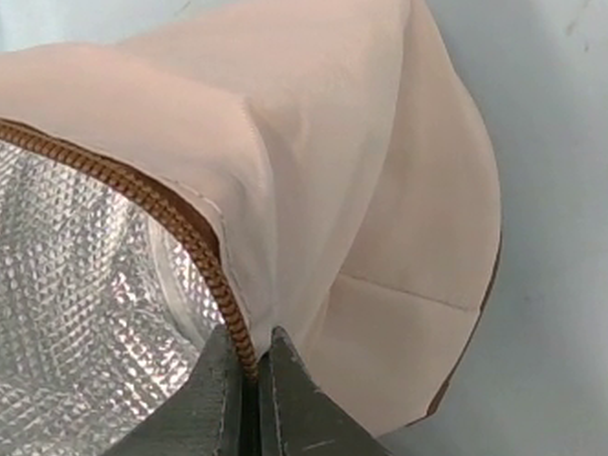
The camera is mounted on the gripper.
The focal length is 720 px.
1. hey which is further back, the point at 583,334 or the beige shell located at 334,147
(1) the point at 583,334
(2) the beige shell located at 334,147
(1) the point at 583,334
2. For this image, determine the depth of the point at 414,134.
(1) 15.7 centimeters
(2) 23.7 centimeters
(2) 23.7 centimeters
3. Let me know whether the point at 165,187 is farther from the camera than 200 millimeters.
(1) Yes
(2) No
(2) No
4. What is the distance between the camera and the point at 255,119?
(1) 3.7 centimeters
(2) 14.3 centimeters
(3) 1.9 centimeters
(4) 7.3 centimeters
(2) 14.3 centimeters
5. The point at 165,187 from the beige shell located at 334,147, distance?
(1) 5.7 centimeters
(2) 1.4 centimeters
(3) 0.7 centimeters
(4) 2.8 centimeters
(1) 5.7 centimeters
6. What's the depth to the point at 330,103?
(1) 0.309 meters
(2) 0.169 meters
(2) 0.169 meters
